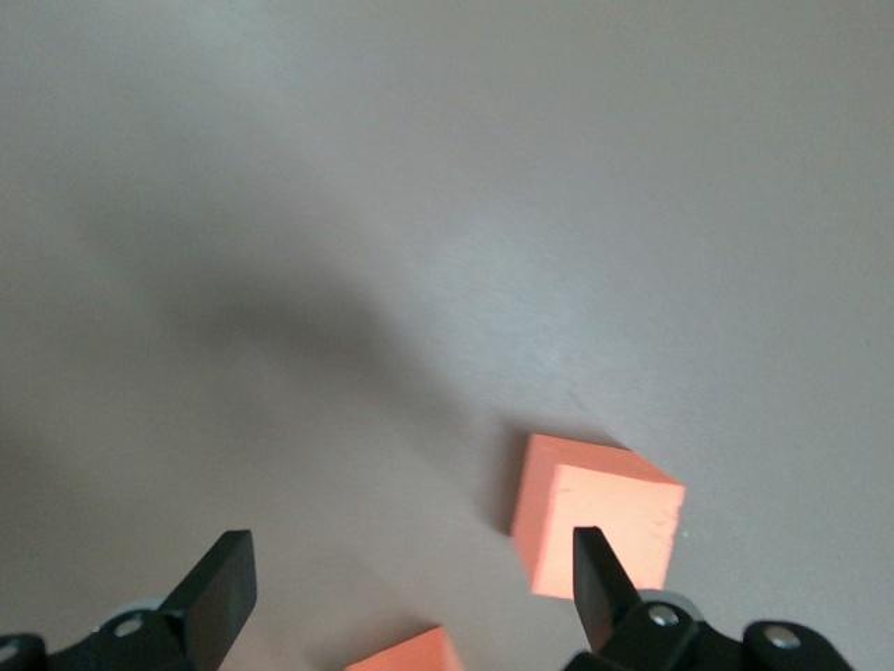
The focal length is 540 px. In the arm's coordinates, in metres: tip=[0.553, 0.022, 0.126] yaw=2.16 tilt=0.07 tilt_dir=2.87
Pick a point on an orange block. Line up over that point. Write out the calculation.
Orange block: pixel (576, 482)
Where the gripper would land: (415, 432)
Offset right in the picture ≈ 0.070 m
Offset up in the picture ≈ -0.008 m
Picture right, in the arm's axes = (cos(yaw), sin(yaw)) = (cos(2.16), sin(2.16)) = (-0.556, 0.831)
Picture up, in the arm's axes = (-sin(yaw), cos(yaw)) = (-0.831, -0.556)
Move = offset right × picture right + offset up × picture up = 0.070 × (-0.556, 0.831) + (-0.008) × (-0.831, -0.556) = (-0.032, 0.063) m
New position = tip + move = (0.553, 0.022) + (-0.032, 0.063) = (0.521, 0.085) m
Distance to move = √((-0.032)² + 0.063²) = 0.071 m
Lined up before the move (within 0.02 m)? 0.071 ≥ 0.02, so no
